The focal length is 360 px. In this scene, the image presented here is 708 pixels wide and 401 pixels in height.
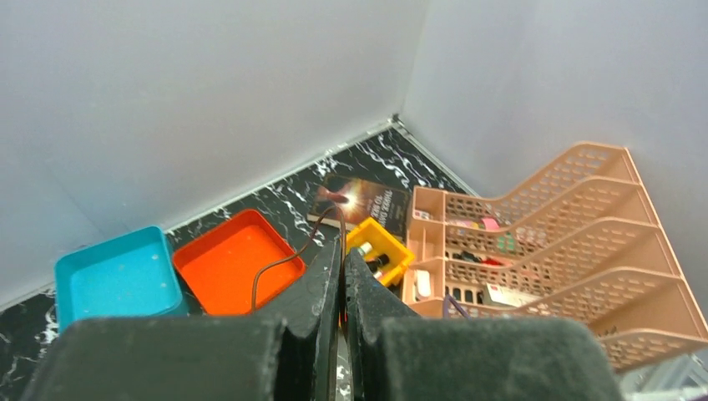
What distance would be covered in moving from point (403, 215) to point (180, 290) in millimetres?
479

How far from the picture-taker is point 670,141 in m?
0.550

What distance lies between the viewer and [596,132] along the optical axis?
2.065ft

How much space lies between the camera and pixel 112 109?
552 mm

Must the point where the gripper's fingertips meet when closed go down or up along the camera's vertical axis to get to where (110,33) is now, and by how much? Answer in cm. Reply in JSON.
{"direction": "up", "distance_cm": 24.8}

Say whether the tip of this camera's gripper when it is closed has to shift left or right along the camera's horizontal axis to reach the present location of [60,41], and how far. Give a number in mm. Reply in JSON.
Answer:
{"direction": "left", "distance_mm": 365}

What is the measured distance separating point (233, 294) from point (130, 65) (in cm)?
41.8

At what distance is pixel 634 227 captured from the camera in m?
0.512

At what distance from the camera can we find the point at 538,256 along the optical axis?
609 mm

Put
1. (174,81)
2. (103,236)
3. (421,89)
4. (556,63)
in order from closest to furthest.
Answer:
(174,81) → (556,63) → (103,236) → (421,89)

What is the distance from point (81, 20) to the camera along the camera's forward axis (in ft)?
1.496

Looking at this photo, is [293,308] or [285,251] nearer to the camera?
[293,308]

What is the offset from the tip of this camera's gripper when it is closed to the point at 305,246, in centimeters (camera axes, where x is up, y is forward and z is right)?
(-6.9, 59.9, -8.3)

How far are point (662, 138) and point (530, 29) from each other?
0.281 metres

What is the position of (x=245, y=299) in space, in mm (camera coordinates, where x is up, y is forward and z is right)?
(-179, 675, -190)

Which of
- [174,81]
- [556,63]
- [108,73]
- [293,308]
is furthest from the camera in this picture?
[556,63]

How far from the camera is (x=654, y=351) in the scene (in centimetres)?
44.9

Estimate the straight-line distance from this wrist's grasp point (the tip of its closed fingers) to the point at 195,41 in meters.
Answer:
0.545

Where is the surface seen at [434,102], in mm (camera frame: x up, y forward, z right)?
(258, 917, 222)

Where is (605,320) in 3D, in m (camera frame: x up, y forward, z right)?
(-0.185, 0.568, 0.411)

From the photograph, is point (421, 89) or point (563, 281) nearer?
point (563, 281)

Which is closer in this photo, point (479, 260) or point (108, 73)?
point (108, 73)

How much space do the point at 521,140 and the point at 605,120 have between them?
0.547ft

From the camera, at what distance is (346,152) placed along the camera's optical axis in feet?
3.063

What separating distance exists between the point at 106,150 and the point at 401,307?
0.659 m

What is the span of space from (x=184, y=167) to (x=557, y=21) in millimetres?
724

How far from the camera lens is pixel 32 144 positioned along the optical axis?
0.516 metres
